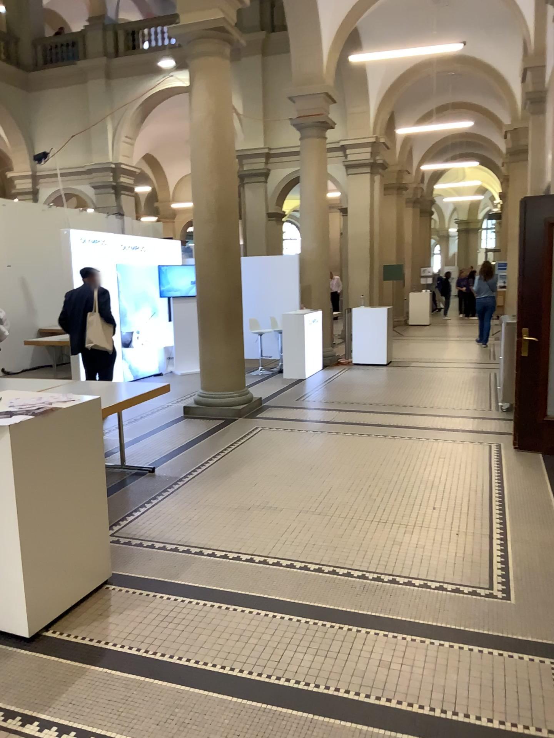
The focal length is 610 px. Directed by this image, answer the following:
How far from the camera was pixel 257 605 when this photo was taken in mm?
2969

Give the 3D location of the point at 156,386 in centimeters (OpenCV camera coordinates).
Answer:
(-97, 15, 485)

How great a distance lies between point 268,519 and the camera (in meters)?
4.02

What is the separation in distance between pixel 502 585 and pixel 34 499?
7.54 ft

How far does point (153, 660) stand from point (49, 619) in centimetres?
62

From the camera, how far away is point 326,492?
14.6 ft

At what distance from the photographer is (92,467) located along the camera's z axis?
3.08 meters

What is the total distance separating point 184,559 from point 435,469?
222 cm

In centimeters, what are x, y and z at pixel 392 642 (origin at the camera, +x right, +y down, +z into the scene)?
(49, 119, 264)

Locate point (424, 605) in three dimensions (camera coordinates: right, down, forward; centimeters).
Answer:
(70, 114, 294)

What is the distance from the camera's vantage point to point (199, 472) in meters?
4.94

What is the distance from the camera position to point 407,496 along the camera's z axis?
14.2ft

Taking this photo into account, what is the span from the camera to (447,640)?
2648 mm

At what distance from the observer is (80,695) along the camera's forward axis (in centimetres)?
237

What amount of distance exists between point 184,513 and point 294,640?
1.63 m

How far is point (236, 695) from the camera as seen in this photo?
2.35 meters

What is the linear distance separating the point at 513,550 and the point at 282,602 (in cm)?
140
